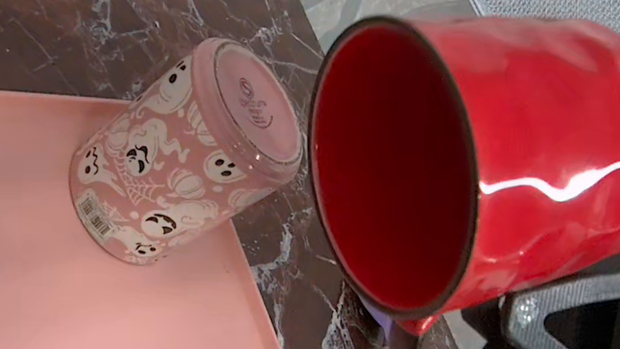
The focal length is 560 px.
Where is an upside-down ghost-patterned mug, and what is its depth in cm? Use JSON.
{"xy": [188, 157], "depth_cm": 28.7}
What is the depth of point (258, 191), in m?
0.300
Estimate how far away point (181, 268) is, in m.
0.380
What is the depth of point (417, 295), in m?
0.180
